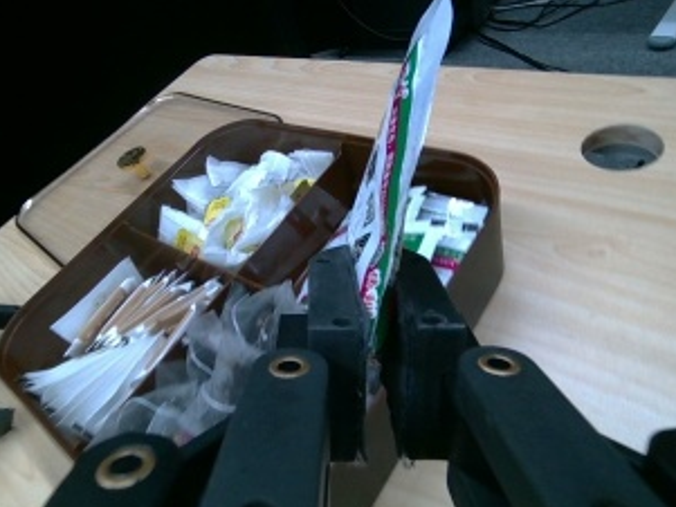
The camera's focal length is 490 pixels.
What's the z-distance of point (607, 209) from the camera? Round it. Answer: 32 cm
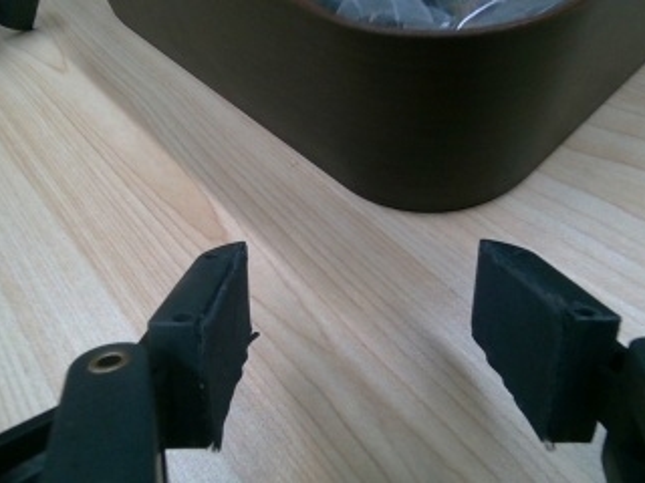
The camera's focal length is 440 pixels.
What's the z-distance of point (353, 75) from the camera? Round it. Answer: 11 cm
